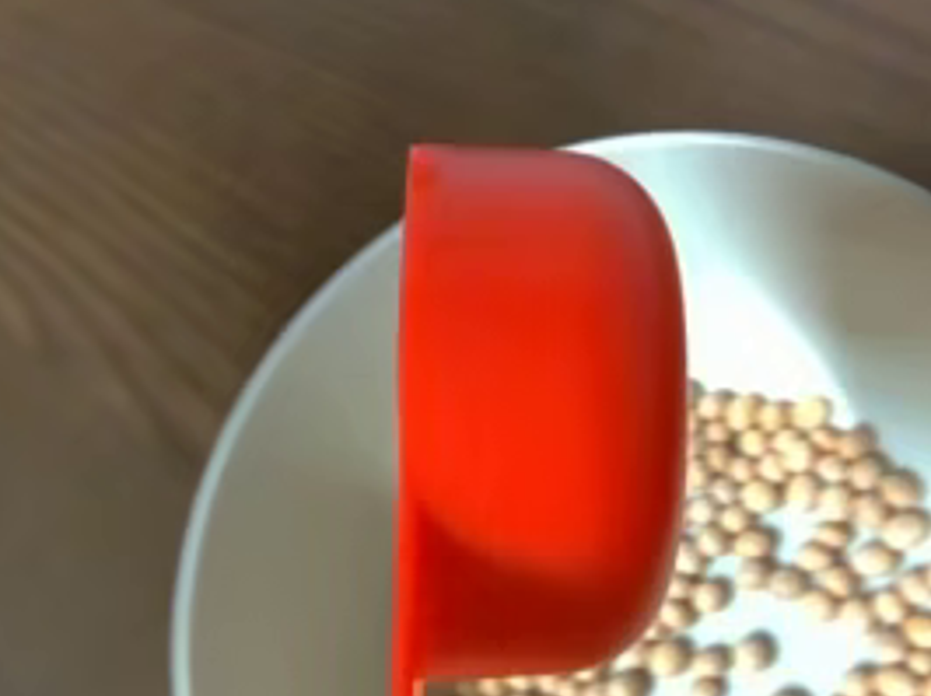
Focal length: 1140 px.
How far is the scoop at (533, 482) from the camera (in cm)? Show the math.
True size ≈ 2.4 cm
Edge pixels: (399, 479), (679, 487)
Apparent size = √((679 - 399)² + (487 - 479)²) = 280 px
Depth = focal length × true size / apparent size = 1140 × 2.4 / 280 = 9.8 cm
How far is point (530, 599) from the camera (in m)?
0.096
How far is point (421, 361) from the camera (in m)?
0.096
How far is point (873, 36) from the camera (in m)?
0.306
